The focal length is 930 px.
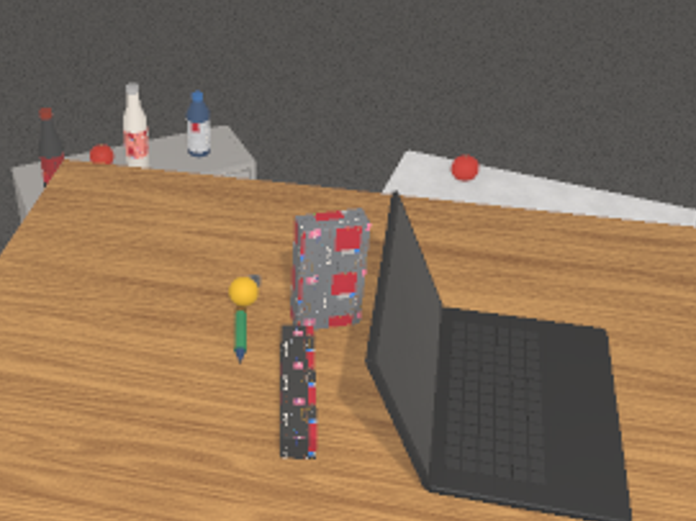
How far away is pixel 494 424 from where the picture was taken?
46.05 inches

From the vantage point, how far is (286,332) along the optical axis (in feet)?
4.035

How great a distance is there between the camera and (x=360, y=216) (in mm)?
1221

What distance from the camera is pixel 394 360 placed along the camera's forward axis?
1.053m

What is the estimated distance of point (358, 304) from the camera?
129.1 cm

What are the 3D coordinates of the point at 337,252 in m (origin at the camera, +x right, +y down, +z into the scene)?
(-0.015, -0.009, 1.224)

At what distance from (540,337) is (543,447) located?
7.82 inches

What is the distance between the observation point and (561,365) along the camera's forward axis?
4.146ft

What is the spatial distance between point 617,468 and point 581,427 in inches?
2.63

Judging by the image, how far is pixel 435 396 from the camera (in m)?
1.193

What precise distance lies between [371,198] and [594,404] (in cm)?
52.3

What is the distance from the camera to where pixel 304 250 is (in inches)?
47.42

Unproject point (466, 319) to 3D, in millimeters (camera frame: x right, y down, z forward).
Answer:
(158, 82, 1322)

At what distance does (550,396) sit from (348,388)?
25.0cm

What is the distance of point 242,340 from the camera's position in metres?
1.245

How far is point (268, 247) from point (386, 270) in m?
0.378

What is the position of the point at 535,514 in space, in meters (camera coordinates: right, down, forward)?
(0.205, 0.285, 1.083)
